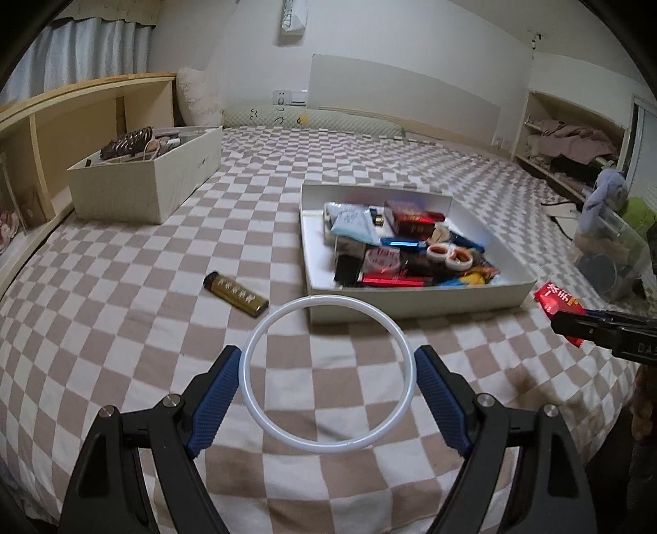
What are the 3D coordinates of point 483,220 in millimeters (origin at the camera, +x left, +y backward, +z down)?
(-373, -501, -145)

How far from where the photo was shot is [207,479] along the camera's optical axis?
0.115 m

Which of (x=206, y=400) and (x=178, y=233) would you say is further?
(x=178, y=233)

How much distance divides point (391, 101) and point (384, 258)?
1215 millimetres

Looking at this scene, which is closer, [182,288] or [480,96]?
[182,288]

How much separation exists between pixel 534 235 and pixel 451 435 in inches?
27.38

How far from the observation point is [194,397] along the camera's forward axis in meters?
0.071

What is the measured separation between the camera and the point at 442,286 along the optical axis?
0.838 feet

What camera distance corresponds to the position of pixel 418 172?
685 mm

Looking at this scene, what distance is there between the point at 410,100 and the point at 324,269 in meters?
1.278

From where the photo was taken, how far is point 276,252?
0.331m

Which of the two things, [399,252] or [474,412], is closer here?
[474,412]

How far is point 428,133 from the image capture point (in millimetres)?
1167

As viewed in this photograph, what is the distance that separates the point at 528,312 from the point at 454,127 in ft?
4.446

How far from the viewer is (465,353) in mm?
227

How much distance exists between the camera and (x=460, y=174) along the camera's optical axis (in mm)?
758

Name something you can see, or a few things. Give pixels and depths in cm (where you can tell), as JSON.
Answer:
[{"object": "red packet", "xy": [557, 302]}, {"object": "white ring", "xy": [327, 374]}, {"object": "white tray", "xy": [415, 306], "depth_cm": 24.7}, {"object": "gold lighter", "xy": [236, 294], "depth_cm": 24.8}, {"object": "checkered bedspread", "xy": [123, 329], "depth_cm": 18.9}]

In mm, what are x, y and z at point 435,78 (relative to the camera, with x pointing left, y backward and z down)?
(-588, -933, -1099)
